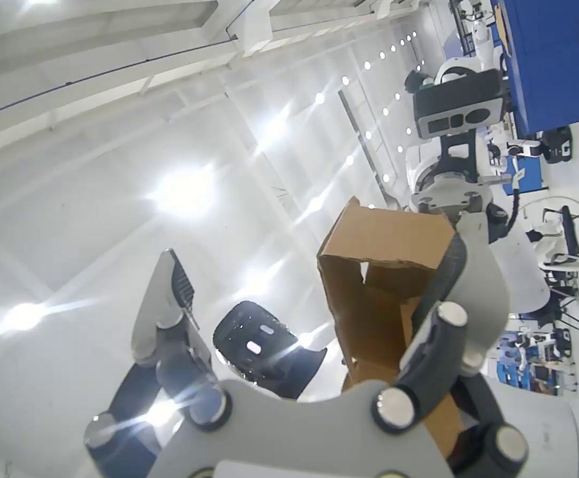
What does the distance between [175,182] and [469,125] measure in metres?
4.241

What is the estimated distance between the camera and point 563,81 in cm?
80.3

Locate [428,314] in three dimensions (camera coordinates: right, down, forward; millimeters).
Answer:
(44, 23, 78)

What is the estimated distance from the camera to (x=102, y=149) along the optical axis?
3361 mm

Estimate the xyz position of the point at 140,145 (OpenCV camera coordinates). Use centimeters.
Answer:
(-216.5, -139.2, 366.5)

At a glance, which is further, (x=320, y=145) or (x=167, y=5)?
(x=320, y=145)

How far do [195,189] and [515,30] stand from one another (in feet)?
13.158

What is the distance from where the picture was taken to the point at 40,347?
2962mm

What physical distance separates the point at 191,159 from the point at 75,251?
2.082m

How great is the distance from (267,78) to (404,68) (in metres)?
5.454

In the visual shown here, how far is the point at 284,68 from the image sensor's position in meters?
5.322

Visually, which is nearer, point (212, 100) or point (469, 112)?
point (469, 112)

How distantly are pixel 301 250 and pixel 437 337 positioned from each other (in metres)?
5.058

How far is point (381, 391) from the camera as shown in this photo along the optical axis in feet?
0.202

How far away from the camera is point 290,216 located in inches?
199.15

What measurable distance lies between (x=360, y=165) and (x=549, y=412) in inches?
265.94

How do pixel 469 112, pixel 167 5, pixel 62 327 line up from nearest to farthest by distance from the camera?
pixel 469 112
pixel 62 327
pixel 167 5

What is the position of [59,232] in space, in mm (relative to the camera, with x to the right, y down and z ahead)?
(-2887, -79, 3094)

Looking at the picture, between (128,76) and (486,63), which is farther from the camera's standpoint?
(128,76)

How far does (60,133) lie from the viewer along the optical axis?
3.082m

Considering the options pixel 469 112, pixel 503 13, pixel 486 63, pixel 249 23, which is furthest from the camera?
pixel 249 23

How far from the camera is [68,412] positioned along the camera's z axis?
10.060 ft

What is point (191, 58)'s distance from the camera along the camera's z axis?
12.092 ft
